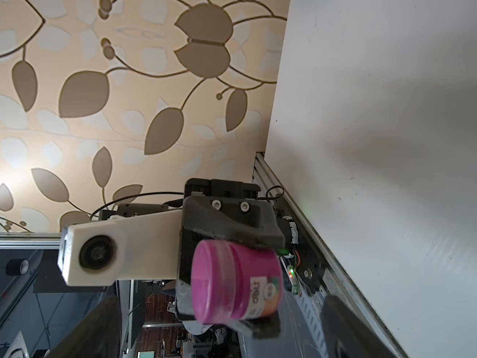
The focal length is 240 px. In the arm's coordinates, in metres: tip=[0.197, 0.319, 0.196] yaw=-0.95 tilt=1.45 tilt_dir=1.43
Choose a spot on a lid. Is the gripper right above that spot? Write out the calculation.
Lid: pixel (212, 278)
Going straight down, the gripper lands at: (247, 313)
Error right in the image ≈ -0.001 m
Error up in the image ≈ 0.012 m
Image right, in the arm's axes = (cos(yaw), sin(yaw)) = (cos(-0.95), sin(-0.95)) = (0.582, -0.813)
Image up, in the arm's axes = (-sin(yaw), cos(yaw)) = (0.813, 0.582)
Move = error right × image right + error up × image up = -0.001 × (0.582, -0.813) + 0.012 × (0.813, 0.582) = (0.009, 0.008) m
New position = tip + move = (0.197, 0.319) + (0.009, 0.008) = (0.206, 0.327) m
Distance to move = √(0.009² + 0.008²) = 0.012 m
Lined up (within 0.02 m)? 0.012 < 0.02, so yes
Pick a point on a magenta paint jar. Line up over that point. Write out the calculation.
Magenta paint jar: pixel (236, 273)
Going straight down, the gripper lands at: (247, 313)
Error right in the image ≈ 0.000 m
Error up in the image ≈ 0.014 m
Image right, in the arm's axes = (cos(yaw), sin(yaw)) = (cos(-0.95), sin(-0.95)) = (0.582, -0.813)
Image up, in the arm's axes = (-sin(yaw), cos(yaw)) = (0.813, 0.582)
Move = error right × image right + error up × image up = 0.000 × (0.582, -0.813) + 0.014 × (0.813, 0.582) = (0.011, 0.008) m
New position = tip + move = (0.197, 0.319) + (0.011, 0.008) = (0.208, 0.327) m
Distance to move = √(0.011² + 0.008²) = 0.014 m
Already lined up (within 0.02 m)? 0.014 < 0.02, so yes
